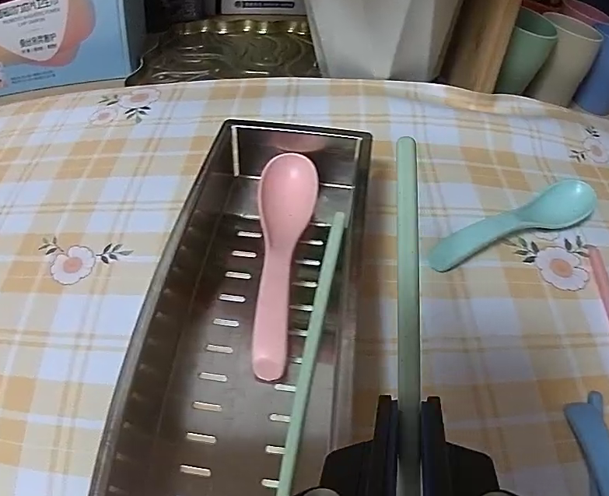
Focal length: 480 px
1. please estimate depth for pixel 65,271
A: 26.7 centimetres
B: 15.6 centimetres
A
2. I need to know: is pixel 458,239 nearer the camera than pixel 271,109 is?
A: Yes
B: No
A
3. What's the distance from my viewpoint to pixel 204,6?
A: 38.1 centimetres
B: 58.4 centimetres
B
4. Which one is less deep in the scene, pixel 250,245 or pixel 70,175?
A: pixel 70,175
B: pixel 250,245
B
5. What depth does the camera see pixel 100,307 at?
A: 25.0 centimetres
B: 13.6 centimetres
A
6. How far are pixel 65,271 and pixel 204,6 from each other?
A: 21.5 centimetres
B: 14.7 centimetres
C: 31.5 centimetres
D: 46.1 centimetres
D
